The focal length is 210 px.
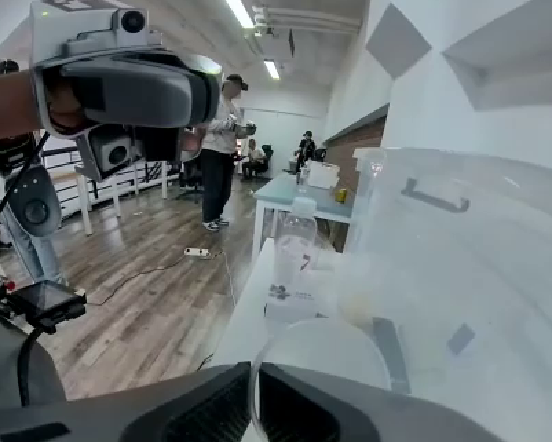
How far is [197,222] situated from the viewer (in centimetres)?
265.5

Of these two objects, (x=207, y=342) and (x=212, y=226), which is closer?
(x=207, y=342)

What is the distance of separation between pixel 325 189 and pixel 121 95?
180.7 cm

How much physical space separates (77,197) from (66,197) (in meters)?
0.20

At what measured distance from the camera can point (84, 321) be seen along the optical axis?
3.015ft

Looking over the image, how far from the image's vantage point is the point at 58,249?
1.56 meters

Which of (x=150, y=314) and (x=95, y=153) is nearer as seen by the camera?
(x=95, y=153)

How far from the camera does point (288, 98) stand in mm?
4788

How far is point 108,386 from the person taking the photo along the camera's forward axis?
24.21 inches

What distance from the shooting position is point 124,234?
2056 millimetres

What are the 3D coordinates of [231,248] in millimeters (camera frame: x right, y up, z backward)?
(-450, -275, -2109)

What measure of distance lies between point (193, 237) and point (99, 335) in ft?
4.73

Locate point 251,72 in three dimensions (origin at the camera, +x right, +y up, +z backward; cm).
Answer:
(-51.2, 358.5, -470.7)

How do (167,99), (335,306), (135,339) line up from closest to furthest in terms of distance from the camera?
1. (167,99)
2. (335,306)
3. (135,339)

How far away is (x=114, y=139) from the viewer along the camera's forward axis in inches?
5.73

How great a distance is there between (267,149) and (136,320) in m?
4.66

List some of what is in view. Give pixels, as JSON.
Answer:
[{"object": "clear bottle", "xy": [293, 244]}, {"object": "basket", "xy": [500, 278]}]

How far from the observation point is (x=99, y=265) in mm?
1481
